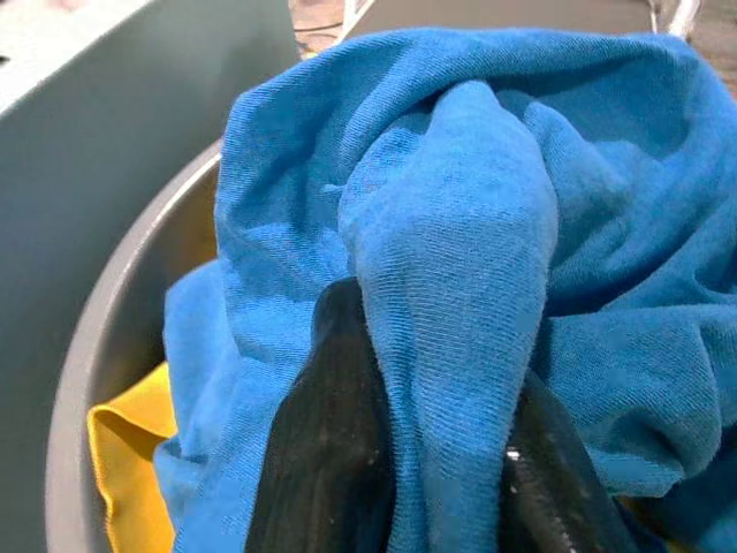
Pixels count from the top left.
What is the direct line distance between the surface at x=587, y=234 and the surface at x=694, y=213? Round it.
The actual distance between the surface at x=587, y=234 and the surface at x=694, y=213 is close to 3 centimeters.
How far apart, point to point, are the surface at x=494, y=222 and the surface at x=727, y=186? Round it.
The 3D distance between the surface at x=494, y=222 and the surface at x=727, y=186 comes to 8 centimeters.
Distance from the surface at x=601, y=260 to the surface at x=356, y=53? Round it.
From the surface at x=356, y=53 to the surface at x=601, y=260 it is 8 centimeters.
Verify: the surface at x=587, y=234 has smaller depth from the camera than the surface at x=447, y=212. True or false?
false
I'd like the distance from the camera to the surface at x=356, y=53. Round it.
Looking through the camera, the surface at x=356, y=53 is about 11 centimeters away.
